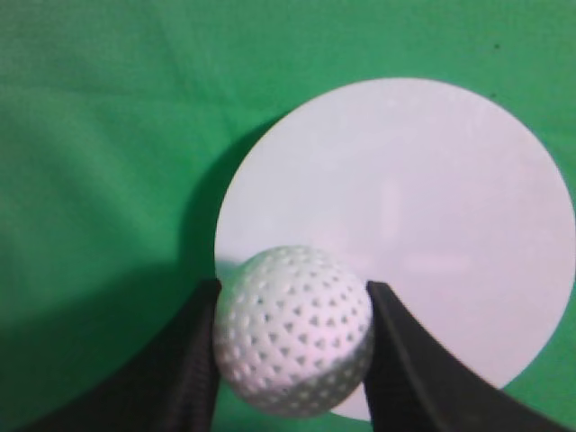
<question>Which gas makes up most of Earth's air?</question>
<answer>Nitrogen</answer>
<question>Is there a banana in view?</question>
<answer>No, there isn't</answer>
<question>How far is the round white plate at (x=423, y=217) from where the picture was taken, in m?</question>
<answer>0.154 metres</answer>
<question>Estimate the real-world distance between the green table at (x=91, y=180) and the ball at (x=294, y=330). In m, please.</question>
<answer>0.136 metres</answer>
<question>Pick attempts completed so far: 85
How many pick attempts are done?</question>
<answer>85 pick attempts</answer>
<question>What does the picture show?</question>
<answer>A dark gripper holds a dimpled white golf ball over the edge of a flat, round white plate on a green cloth.</answer>
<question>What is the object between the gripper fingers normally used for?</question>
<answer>Playing golf</answer>
